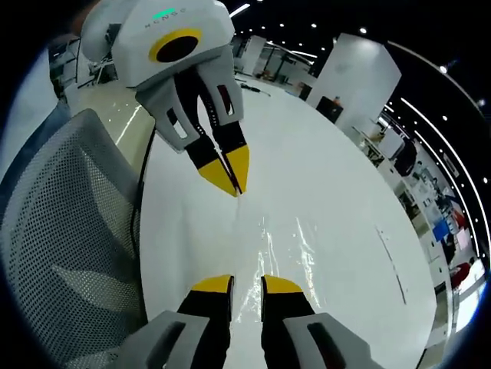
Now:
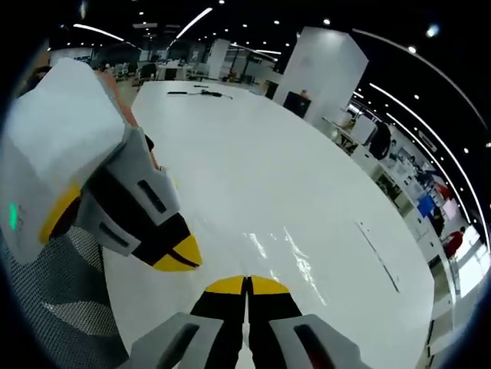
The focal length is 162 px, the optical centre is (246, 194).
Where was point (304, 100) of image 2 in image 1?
[337, 106]
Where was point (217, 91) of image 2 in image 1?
[255, 86]
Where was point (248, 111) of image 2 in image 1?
[284, 110]
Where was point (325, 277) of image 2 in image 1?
[346, 273]
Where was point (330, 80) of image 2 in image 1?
[363, 90]
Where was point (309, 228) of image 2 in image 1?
[337, 226]
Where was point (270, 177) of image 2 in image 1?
[306, 174]
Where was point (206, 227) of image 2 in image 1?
[248, 208]
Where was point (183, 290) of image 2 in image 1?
[221, 265]
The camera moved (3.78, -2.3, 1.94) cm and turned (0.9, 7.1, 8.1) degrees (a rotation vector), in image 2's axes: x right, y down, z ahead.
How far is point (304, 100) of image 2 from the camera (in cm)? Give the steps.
Same point in image 1: (337, 106)
Lens distortion: too large to triangulate
Depth: about 200.2 cm
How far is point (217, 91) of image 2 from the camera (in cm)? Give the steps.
Same point in image 1: (255, 86)
Lens distortion: too large to triangulate
Depth: about 102.5 cm
